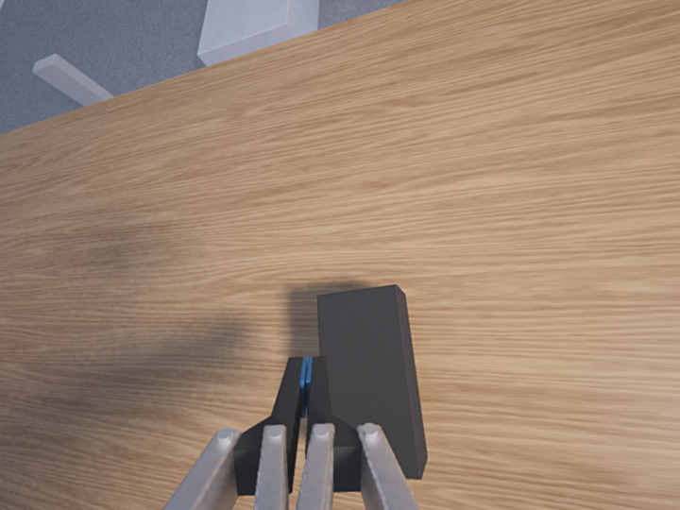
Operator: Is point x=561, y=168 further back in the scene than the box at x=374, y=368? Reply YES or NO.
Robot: YES.
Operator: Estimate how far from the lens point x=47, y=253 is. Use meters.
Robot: 0.373 m.
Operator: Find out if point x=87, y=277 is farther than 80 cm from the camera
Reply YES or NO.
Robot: NO.
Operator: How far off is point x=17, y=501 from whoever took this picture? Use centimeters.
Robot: 28.5 cm.
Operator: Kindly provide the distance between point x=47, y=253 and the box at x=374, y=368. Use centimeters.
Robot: 41.8 cm.
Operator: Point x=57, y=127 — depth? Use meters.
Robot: 0.449 m.
